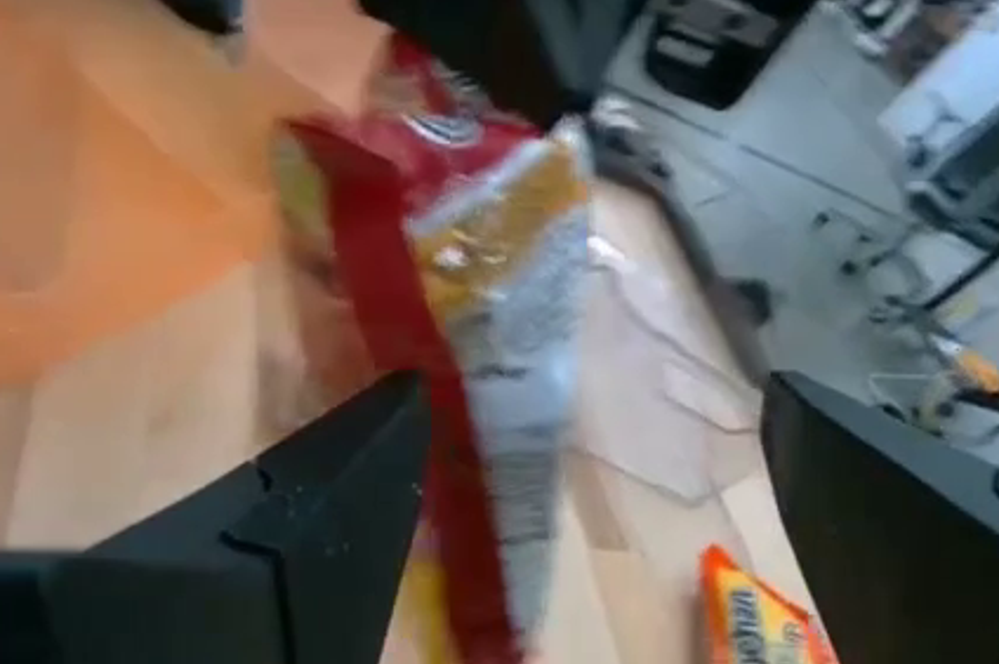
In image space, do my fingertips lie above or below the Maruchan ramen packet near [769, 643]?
above

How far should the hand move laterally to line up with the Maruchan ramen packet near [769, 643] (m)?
0.111 m right

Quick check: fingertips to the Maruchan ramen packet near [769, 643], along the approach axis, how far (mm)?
194 mm

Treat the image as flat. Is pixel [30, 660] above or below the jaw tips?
below

